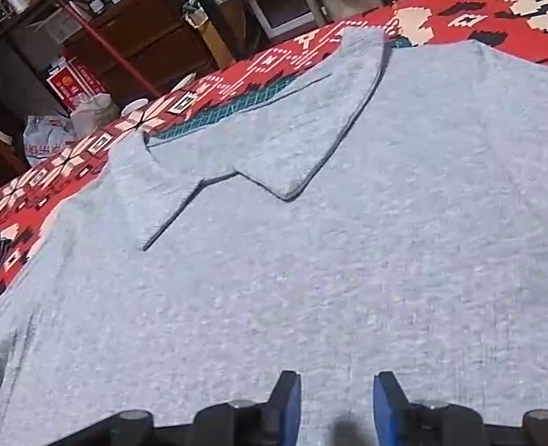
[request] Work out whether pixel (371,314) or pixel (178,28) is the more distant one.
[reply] pixel (178,28)
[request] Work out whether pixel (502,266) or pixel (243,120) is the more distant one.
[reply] pixel (243,120)
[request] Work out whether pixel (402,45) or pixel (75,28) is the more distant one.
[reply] pixel (75,28)
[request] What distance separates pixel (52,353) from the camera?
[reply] around 13 inches
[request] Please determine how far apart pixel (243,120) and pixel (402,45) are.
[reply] around 6 inches
